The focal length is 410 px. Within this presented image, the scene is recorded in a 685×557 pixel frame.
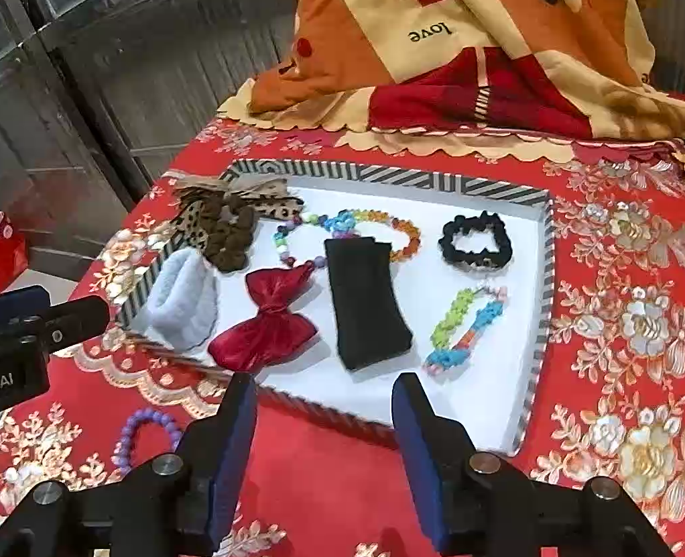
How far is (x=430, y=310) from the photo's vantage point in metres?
0.310

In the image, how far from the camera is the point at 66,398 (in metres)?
0.318

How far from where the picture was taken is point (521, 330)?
282 millimetres

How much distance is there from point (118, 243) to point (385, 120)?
13.82 inches

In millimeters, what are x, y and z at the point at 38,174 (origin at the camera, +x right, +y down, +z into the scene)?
(-1267, -444, 1351)

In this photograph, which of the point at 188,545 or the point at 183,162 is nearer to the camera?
the point at 188,545

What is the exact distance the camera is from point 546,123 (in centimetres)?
42.1

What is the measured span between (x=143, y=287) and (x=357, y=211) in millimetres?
210

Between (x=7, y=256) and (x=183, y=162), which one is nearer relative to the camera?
(x=183, y=162)

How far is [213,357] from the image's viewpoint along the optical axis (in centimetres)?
29.8

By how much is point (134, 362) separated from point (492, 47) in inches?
21.48

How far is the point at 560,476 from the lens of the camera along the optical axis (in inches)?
8.42

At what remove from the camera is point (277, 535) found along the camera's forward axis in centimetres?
22.4

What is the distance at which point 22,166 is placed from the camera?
1354 millimetres

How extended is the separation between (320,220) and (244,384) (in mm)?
288

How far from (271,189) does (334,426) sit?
23.9cm

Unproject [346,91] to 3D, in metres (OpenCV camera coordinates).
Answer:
(0.007, -0.245, 0.505)

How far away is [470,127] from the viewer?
0.452 meters

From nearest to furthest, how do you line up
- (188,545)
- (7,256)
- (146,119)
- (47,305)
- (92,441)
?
(188,545) < (47,305) < (92,441) < (146,119) < (7,256)

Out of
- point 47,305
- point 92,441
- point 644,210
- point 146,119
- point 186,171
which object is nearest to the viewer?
point 47,305

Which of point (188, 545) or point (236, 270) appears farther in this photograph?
point (236, 270)

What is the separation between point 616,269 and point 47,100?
1376mm

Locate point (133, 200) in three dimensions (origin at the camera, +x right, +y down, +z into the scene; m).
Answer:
(-0.731, -0.274, 1.299)
